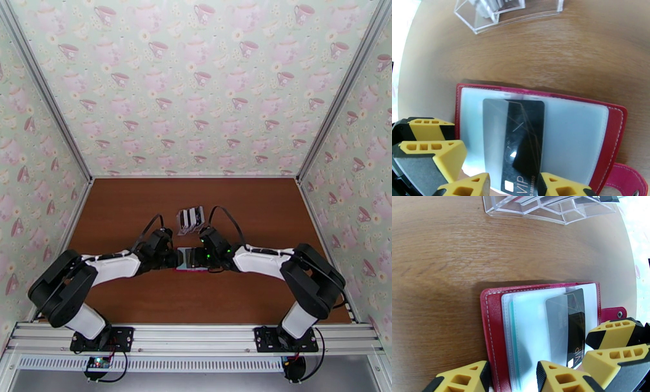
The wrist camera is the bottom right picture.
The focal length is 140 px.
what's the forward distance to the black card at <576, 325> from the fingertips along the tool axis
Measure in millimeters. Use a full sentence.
Only counting the approach direction, the black card at <576, 325> is forward of the fingertip plane by 34 millimeters.
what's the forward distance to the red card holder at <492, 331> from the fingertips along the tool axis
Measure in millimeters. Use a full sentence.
Only counting the approach direction, the red card holder at <492, 331> is forward of the fingertip plane by 5 millimeters.
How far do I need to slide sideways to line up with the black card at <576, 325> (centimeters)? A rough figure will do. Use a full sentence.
Taken left-right from the claw, the black card at <576, 325> is located 6 centimeters to the right.
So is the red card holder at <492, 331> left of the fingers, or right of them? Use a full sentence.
Relative to my fingers, the red card holder at <492, 331> is on my left.
